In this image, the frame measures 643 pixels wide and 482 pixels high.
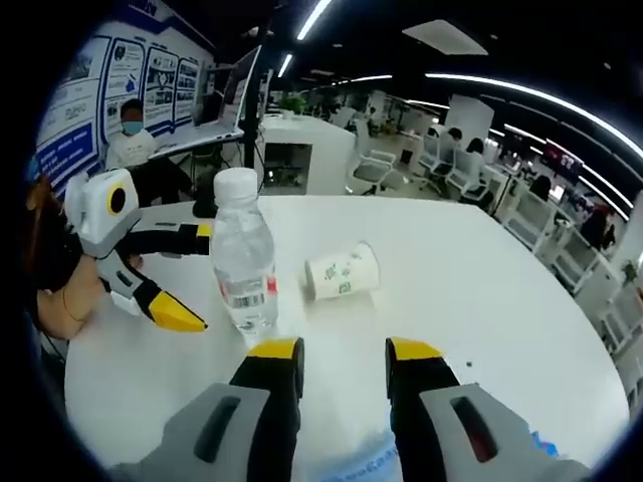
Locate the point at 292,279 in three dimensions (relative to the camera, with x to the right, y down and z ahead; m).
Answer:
(-0.069, 0.049, 0.306)

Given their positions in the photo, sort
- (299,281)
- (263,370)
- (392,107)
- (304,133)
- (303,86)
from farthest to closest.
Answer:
(392,107) > (303,86) > (304,133) > (299,281) > (263,370)

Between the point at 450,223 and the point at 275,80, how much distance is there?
4.955 m

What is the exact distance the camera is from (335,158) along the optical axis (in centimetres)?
190.2

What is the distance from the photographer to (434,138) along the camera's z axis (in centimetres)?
287.5

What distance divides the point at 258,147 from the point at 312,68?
12.608 ft

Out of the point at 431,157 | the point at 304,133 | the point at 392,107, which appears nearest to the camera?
the point at 304,133

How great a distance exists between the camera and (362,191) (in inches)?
89.47

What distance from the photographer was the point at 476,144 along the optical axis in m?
2.732

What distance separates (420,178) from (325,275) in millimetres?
3600

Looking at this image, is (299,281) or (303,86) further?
(303,86)

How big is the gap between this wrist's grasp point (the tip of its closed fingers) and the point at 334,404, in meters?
0.118

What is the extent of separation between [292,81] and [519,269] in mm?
5242

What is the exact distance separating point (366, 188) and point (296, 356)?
2.298 meters

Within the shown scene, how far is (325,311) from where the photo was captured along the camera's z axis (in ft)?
0.889

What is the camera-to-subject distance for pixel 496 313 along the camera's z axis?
30.4 cm

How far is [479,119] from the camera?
3457 millimetres

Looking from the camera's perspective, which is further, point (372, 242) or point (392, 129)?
point (392, 129)

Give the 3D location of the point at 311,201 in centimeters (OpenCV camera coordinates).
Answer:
(-7.0, -11.1, 51.9)

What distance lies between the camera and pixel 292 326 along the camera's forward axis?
0.245 m

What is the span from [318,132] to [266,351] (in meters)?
1.940

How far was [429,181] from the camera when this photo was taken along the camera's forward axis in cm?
331.0

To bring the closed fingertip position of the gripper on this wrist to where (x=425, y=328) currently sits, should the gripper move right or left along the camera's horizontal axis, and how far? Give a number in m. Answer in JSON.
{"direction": "right", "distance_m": 0.110}

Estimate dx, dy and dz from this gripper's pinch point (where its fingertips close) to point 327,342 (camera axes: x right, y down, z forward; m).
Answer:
(-0.027, 0.060, 0.107)

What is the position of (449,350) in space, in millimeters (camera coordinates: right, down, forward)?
(151, 145, 241)

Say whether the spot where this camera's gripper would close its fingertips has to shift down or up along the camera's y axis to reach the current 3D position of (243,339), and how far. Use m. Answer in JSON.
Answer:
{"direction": "down", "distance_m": 0.055}

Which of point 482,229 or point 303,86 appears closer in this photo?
point 482,229
